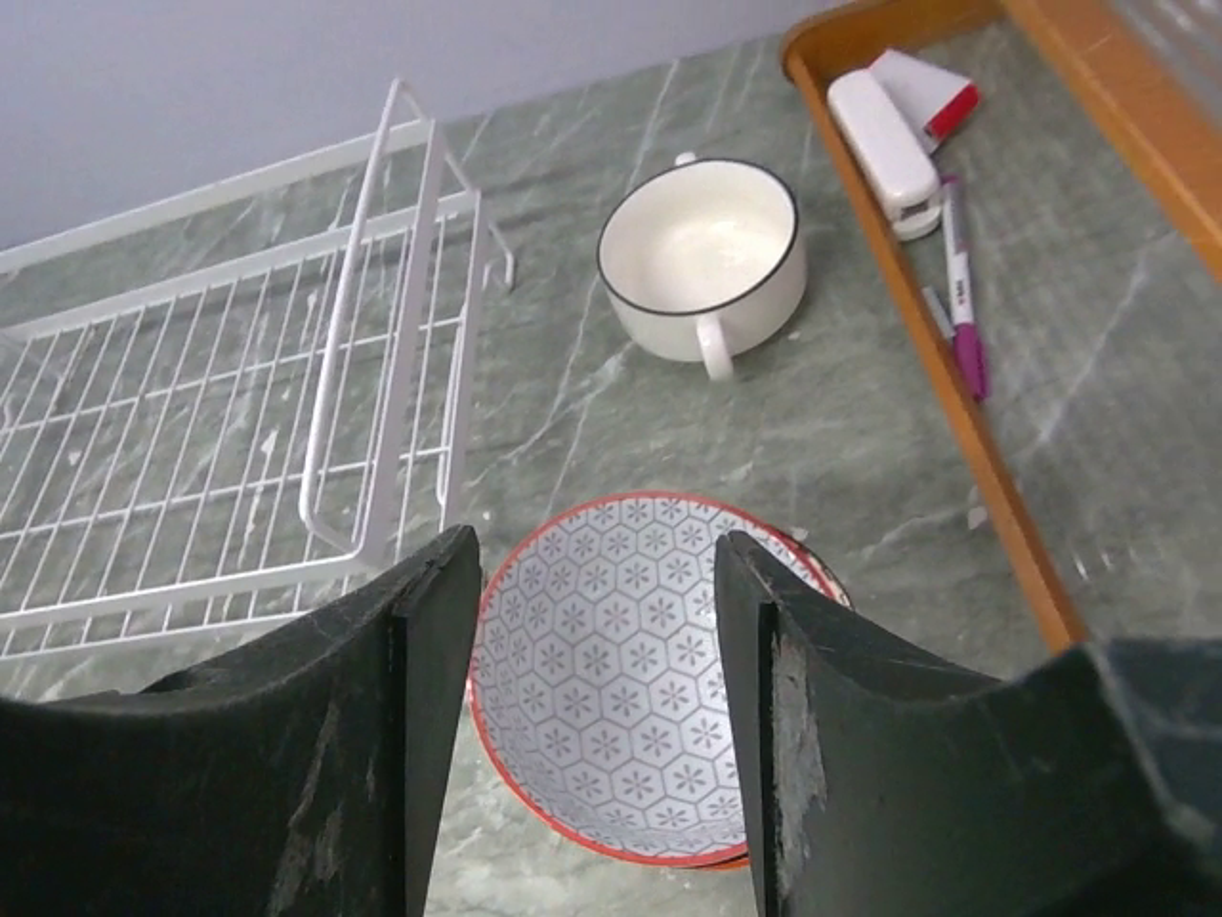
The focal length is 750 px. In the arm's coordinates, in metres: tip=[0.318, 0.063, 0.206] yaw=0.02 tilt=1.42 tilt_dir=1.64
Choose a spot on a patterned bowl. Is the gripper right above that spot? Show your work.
Patterned bowl: at (600, 715)
Going straight down, the gripper lands at: (763, 725)
Error right in the picture ~ -0.037 m
Error up in the picture ~ -0.013 m
Picture right, in the arm's axes = (cos(yaw), sin(yaw)) = (cos(0.02), sin(0.02)) = (1.000, 0.020)
Picture up, in the arm's axes = (-sin(yaw), cos(yaw)) = (-0.020, 1.000)
Move = error right * picture right + error up * picture up = -0.037 * (1.000, 0.020) + (-0.013) * (-0.020, 1.000) = (-0.037, -0.014) m
Goal = tip + move = (0.318, 0.063) + (-0.037, -0.014) = (0.281, 0.049) m
Length of the move = sqrt((-0.037)**2 + (-0.014)**2) = 0.040 m
Lined up (within 0.02 m)? 0.040 >= 0.02, so no
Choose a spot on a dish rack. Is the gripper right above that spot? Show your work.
Dish rack: at (210, 467)
Going straight down, the gripper lands at: (763, 725)
Error right in the picture ~ -0.345 m
Error up in the picture ~ 0.177 m
Picture right, in the arm's axes = (cos(yaw), sin(yaw)) = (cos(0.02), sin(0.02)) = (1.000, 0.020)
Picture up, in the arm's axes = (-sin(yaw), cos(yaw)) = (-0.020, 1.000)
Move = error right * picture right + error up * picture up = -0.345 * (1.000, 0.020) + 0.177 * (-0.020, 1.000) = (-0.349, 0.170) m
Goal = tip + move = (0.318, 0.063) + (-0.349, 0.170) = (-0.031, 0.233) m
Length of the move = sqrt((-0.349)**2 + 0.170**2) = 0.388 m
Lined up (within 0.02 m)? 0.388 >= 0.02, so no
